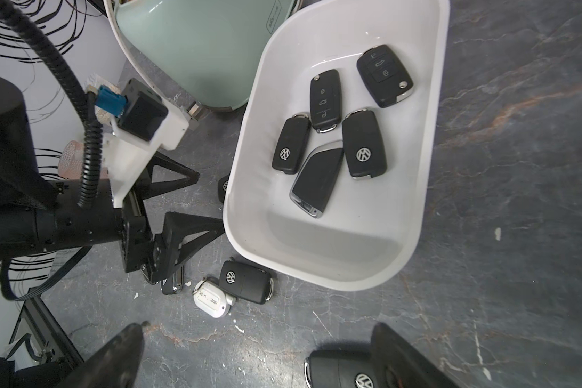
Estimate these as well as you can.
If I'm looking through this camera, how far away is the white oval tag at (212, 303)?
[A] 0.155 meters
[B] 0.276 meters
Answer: B
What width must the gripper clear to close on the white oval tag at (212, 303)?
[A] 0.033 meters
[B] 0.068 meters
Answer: A
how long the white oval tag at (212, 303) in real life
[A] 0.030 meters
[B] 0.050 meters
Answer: B
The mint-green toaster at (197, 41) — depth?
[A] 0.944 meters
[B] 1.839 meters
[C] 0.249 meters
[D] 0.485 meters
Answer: C
